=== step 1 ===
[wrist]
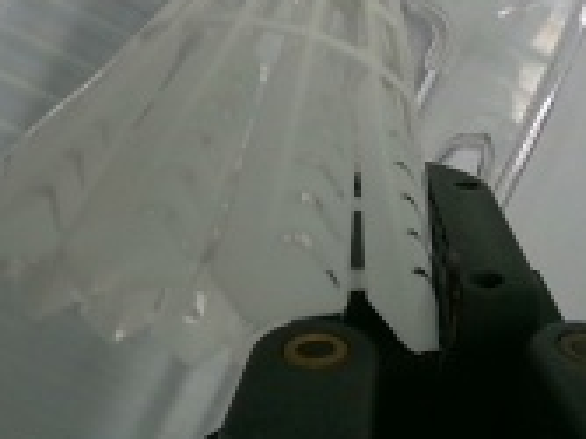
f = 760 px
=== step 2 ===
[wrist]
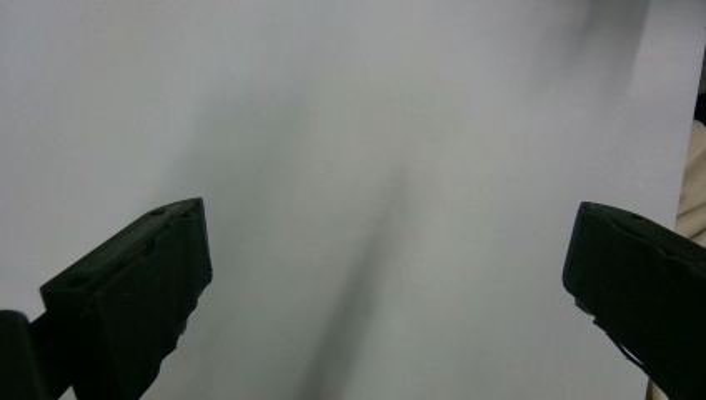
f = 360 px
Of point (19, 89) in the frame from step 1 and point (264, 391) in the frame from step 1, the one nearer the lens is point (264, 391) in the frame from step 1.
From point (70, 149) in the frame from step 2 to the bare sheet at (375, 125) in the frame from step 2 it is 17.4cm.
